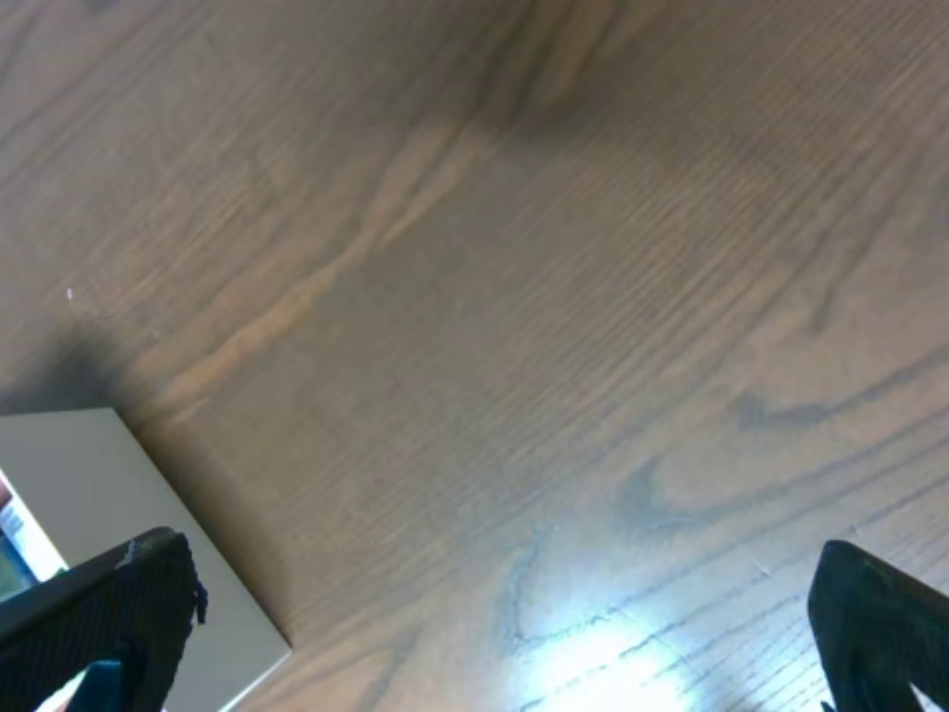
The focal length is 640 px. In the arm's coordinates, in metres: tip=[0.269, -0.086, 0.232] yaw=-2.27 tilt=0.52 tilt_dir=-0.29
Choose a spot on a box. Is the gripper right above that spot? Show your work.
Box: at (54, 463)
Spot straight below the gripper: (602, 441)
Gap right in the picture ~ -0.277 m
Gap up in the picture ~ -0.012 m
Picture right, in the arm's axes = (cos(yaw), sin(yaw)) = (cos(-2.27), sin(-2.27)) = (-0.644, -0.765)
Picture up, in the arm's axes = (-sin(yaw), cos(yaw)) = (0.765, -0.644)
Move = gap right * picture right + gap up * picture up = -0.277 * (-0.644, -0.765) + (-0.012) * (0.765, -0.644) = (0.169, 0.220) m
New position = tip + move = (0.269, -0.086) + (0.169, 0.220) = (0.438, 0.134) m
Length of the move = sqrt(0.169**2 + 0.220**2) = 0.277 m
Lined up (within 0.02 m)? 0.277 >= 0.02, so no
